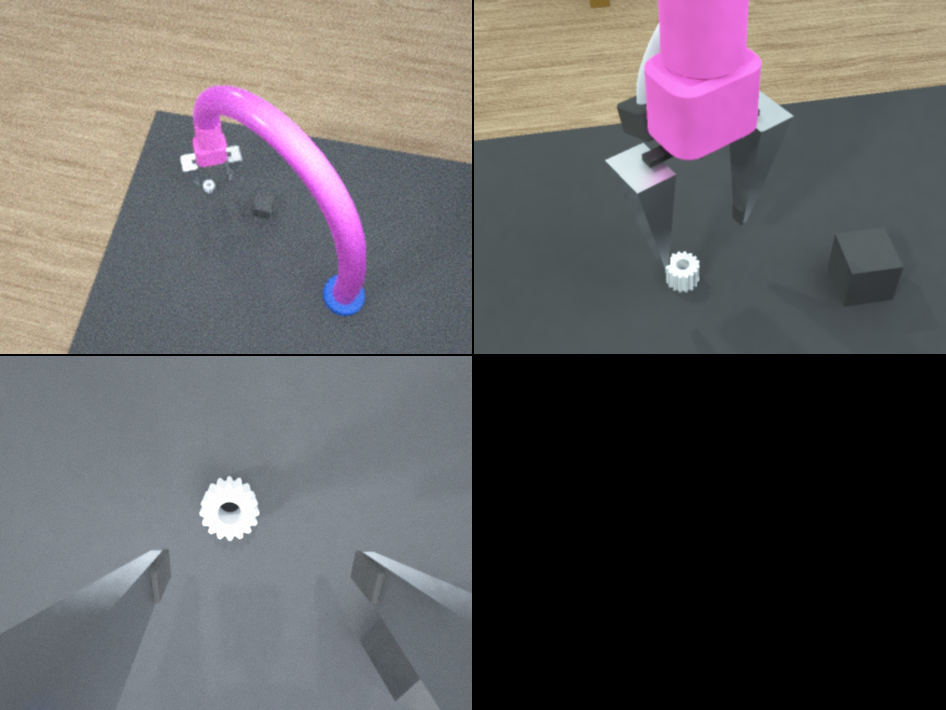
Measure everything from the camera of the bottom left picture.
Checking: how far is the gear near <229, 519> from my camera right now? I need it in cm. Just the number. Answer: 12.8
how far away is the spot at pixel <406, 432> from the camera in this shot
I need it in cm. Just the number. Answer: 12.3
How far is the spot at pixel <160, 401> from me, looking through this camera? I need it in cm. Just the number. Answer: 11.7
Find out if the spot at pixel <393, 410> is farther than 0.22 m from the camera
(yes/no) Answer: no
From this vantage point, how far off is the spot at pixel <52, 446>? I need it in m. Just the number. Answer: 0.124
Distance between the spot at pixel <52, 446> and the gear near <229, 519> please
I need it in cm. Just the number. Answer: 9.4
